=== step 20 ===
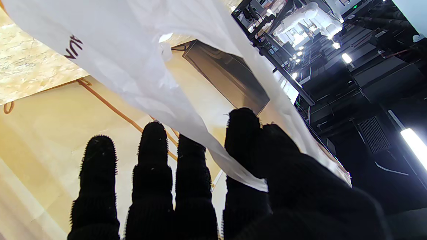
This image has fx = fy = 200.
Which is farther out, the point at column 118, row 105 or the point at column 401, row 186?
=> It's the point at column 401, row 186.
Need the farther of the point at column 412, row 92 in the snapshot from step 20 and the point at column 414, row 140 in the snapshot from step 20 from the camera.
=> The point at column 412, row 92 in the snapshot from step 20 is deeper.
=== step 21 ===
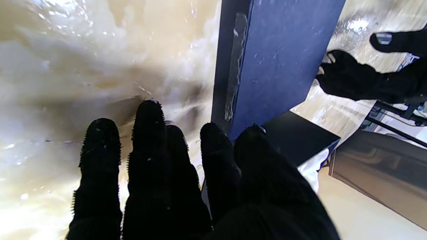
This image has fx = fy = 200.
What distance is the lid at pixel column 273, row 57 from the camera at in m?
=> Roughly 0.16 metres.
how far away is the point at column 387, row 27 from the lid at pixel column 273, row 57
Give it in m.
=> My estimate is 0.39 metres.
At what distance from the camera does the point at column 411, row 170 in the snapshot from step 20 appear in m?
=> Somewhere near 1.76 metres.
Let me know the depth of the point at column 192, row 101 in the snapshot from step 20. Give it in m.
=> Roughly 0.66 metres.
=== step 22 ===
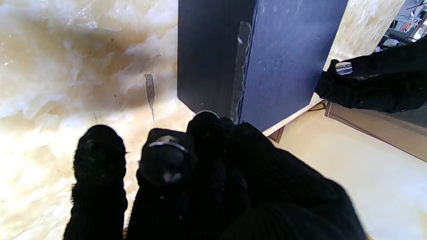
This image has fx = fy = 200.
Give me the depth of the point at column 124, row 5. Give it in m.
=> The depth is 0.15 metres.
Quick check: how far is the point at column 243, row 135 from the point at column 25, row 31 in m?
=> About 0.15 metres, straight-line.
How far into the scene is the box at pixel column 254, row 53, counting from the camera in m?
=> The box at pixel column 254, row 53 sits about 0.14 metres away.
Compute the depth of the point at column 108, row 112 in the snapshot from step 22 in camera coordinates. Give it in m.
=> Roughly 0.19 metres from the viewpoint.
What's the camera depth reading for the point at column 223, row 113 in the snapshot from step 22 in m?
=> Maybe 0.18 metres.
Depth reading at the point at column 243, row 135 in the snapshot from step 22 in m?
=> I'd say 0.09 metres.
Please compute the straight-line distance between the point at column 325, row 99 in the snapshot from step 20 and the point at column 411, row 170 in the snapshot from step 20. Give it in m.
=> Approximately 1.59 metres.
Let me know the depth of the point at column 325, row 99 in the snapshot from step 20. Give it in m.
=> It's roughly 3.17 metres from the lens.
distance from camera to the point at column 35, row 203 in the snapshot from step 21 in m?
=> Close to 0.12 metres.
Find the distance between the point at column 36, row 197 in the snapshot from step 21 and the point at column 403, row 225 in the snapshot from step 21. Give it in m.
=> Straight line: 0.77 metres.
